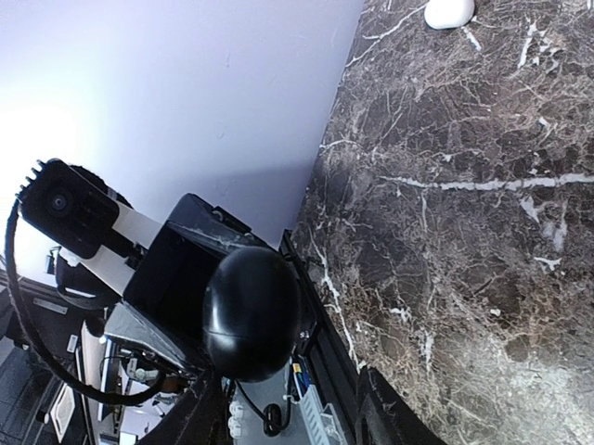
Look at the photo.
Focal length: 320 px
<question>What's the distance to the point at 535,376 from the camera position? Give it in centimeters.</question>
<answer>12.0</answer>
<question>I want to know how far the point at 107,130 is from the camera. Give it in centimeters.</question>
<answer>54.8</answer>
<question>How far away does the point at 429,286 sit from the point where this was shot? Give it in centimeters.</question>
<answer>22.7</answer>
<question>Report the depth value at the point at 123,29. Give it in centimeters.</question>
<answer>48.9</answer>
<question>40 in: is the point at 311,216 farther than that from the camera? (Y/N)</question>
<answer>N.</answer>
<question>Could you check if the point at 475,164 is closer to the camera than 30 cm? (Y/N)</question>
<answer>Y.</answer>
